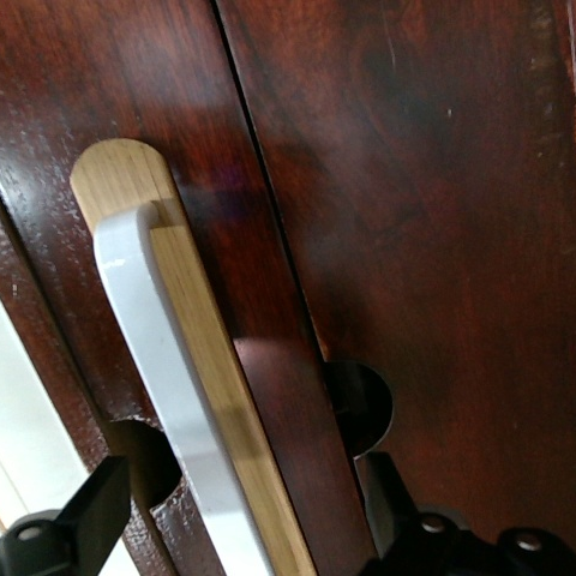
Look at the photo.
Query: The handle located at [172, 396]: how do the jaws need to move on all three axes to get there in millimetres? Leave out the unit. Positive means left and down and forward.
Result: [17, -30, -31]
